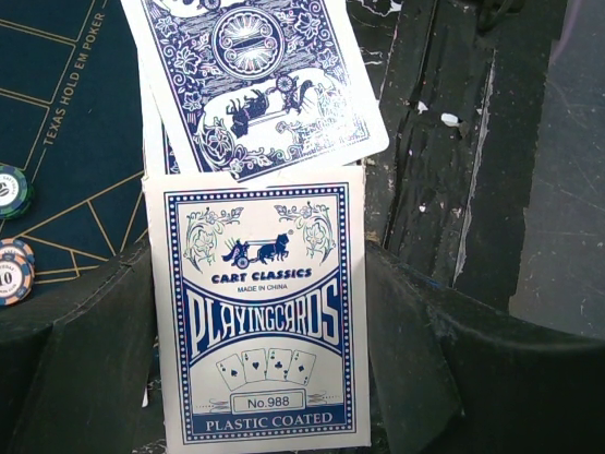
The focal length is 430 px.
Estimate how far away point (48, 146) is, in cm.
36.7
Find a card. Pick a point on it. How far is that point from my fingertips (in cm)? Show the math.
Where the fingertips would meet: at (261, 247), depth ≈ 14.9 cm
Card: at (242, 28), depth ≈ 12.4 cm
Ahead = object depth − fingertip depth = 12.4 − 14.9 = -2.5 cm
Right of the fingertips ≈ -0.5 cm
Down from the fingertips ≈ -6.7 cm
Distance = √(ahead² + right² + down²) = √((-2.5)² + (-0.5)² + (-6.7)²) = 7.2 cm
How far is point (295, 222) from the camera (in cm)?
12.6
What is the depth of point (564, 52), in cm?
42.1
